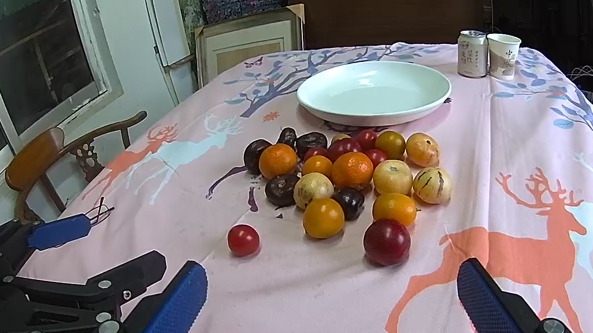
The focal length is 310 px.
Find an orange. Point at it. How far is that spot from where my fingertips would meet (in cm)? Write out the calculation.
Where the fingertips would meet: pixel (337, 260), depth ≈ 12.9 cm
Orange: pixel (277, 160), depth ≈ 35.8 cm
Forward = object depth - fingertip depth = 35.8 - 12.9 = 22.9 cm
Right of the fingertips ≈ -6.7 cm
Down from the fingertips ≈ -5.4 cm
Total distance = √(forward² + right² + down²) = √(22.9² + (-6.7)² + (-5.4)²) = 24.5 cm
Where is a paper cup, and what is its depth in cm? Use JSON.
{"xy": [504, 46], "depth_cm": 49.9}
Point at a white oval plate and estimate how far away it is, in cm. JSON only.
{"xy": [370, 94], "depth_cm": 53.4}
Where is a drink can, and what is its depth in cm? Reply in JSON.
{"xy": [473, 57], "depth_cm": 54.4}
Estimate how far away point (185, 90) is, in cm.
158.8
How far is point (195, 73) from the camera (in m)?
1.63
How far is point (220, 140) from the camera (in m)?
0.49
